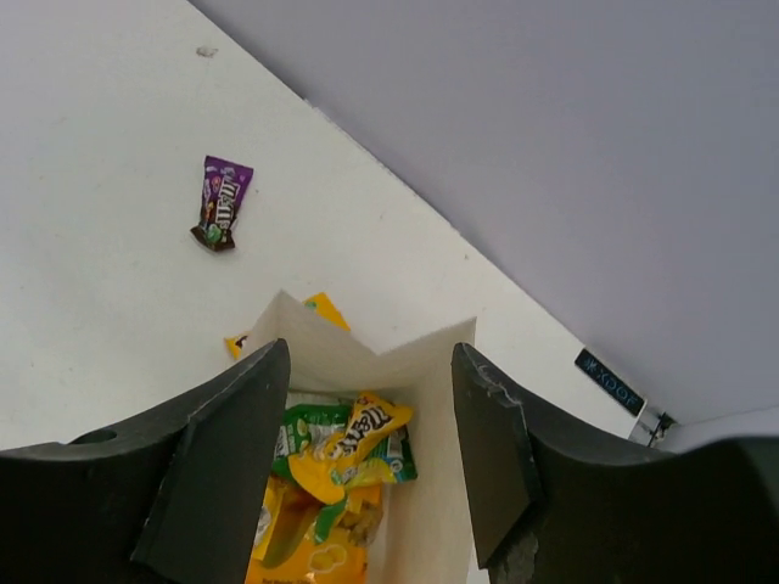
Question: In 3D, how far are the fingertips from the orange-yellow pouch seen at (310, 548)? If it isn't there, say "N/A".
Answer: 13.7 in

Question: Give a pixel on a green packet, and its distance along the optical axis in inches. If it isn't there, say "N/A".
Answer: (302, 428), 17.8 in

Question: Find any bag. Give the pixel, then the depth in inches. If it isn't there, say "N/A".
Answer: (432, 402), 15.7 in

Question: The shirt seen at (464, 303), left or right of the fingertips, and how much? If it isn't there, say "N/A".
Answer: N/A

